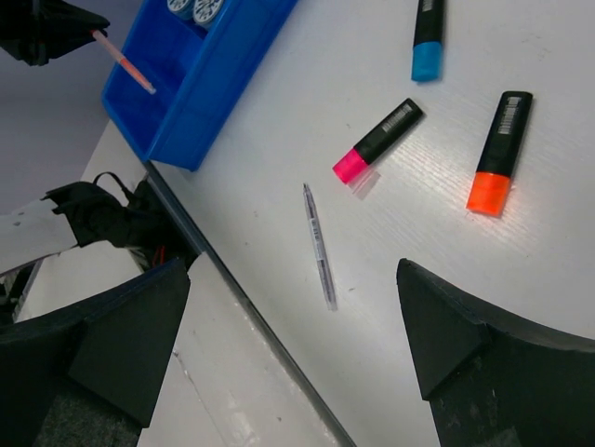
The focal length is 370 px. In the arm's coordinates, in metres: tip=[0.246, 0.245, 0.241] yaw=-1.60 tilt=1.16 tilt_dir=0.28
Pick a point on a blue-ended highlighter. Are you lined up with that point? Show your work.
Blue-ended highlighter: pixel (426, 69)
Spot straight below the gripper: (442, 282)
Gap right in the image ≈ 0.004 m
Gap up in the image ≈ 0.198 m
Image right, in the arm's axes = (cos(yaw), sin(yaw)) = (cos(-1.60), sin(-1.60)) = (-0.029, -1.000)
Image up, in the arm's axes = (-sin(yaw), cos(yaw)) = (1.000, -0.029)
Move = gap right · image right + gap up · image up = 0.004 · (-0.029, -1.000) + 0.198 · (1.000, -0.029) = (0.198, -0.010) m
Target = tip + move = (0.246, 0.245) + (0.198, -0.010) = (0.444, 0.235) m
Length of the move = √(0.198² + (-0.010)²) = 0.198 m
Lined up (within 0.02 m)? 0.198 ≥ 0.02, so no
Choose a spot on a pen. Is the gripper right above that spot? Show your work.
Pen: pixel (310, 209)
Spot straight below the gripper: (442, 282)
Gap right in the image ≈ -0.138 m
Gap up in the image ≈ 0.083 m
Image right, in the arm's axes = (cos(yaw), sin(yaw)) = (cos(-1.60), sin(-1.60)) = (-0.029, -1.000)
Image up, in the arm's axes = (-sin(yaw), cos(yaw)) = (1.000, -0.029)
Move = gap right · image right + gap up · image up = -0.138 · (-0.029, -1.000) + 0.083 · (1.000, -0.029) = (0.087, 0.136) m
Target = tip + move = (0.246, 0.245) + (0.087, 0.136) = (0.333, 0.381) m
Length of the move = √(0.087² + 0.136²) = 0.161 m
Lined up (within 0.02 m)? 0.161 ≥ 0.02, so no
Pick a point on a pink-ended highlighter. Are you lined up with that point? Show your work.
Pink-ended highlighter: pixel (378, 140)
Spot straight below the gripper: (442, 282)
Gap right in the image ≈ -0.048 m
Gap up in the image ≈ 0.140 m
Image right, in the arm's axes = (cos(yaw), sin(yaw)) = (cos(-1.60), sin(-1.60)) = (-0.029, -1.000)
Image up, in the arm's axes = (-sin(yaw), cos(yaw)) = (1.000, -0.029)
Move = gap right · image right + gap up · image up = -0.048 · (-0.029, -1.000) + 0.140 · (1.000, -0.029) = (0.141, 0.044) m
Target = tip + move = (0.246, 0.245) + (0.141, 0.044) = (0.387, 0.289) m
Length of the move = √(0.141² + 0.044²) = 0.148 m
Lined up (within 0.02 m)? 0.148 ≥ 0.02, so no
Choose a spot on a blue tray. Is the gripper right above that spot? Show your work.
Blue tray: pixel (199, 70)
Spot straight below the gripper: (442, 282)
Gap right in the image ≈ -0.253 m
Gap up in the image ≈ 0.259 m
Image right, in the arm's axes = (cos(yaw), sin(yaw)) = (cos(-1.60), sin(-1.60)) = (-0.029, -1.000)
Image up, in the arm's axes = (-sin(yaw), cos(yaw)) = (1.000, -0.029)
Move = gap right · image right + gap up · image up = -0.253 · (-0.029, -1.000) + 0.259 · (1.000, -0.029) = (0.266, 0.245) m
Target = tip + move = (0.246, 0.245) + (0.266, 0.245) = (0.512, 0.490) m
Length of the move = √(0.266² + 0.245²) = 0.362 m
Lined up (within 0.02 m)? 0.362 ≥ 0.02, so no
